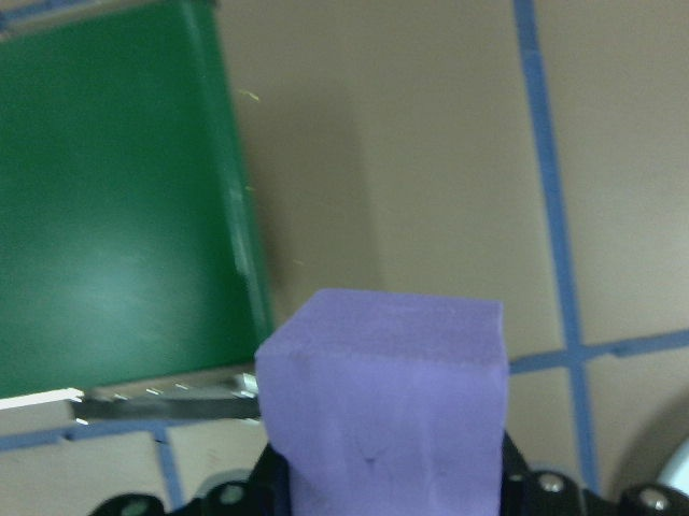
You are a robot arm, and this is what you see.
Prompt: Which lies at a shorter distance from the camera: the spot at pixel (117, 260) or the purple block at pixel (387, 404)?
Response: the purple block at pixel (387, 404)

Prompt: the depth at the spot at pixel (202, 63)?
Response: 0.197 m

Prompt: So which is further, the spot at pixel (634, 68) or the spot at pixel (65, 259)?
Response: the spot at pixel (634, 68)

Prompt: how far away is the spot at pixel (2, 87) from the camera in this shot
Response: 0.202 m

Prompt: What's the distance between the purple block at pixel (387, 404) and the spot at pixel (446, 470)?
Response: 0.022 m

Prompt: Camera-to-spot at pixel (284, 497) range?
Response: 0.127 m

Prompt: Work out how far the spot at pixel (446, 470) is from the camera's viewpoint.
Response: 0.121 m

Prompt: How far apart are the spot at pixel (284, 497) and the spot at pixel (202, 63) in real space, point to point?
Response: 0.160 m

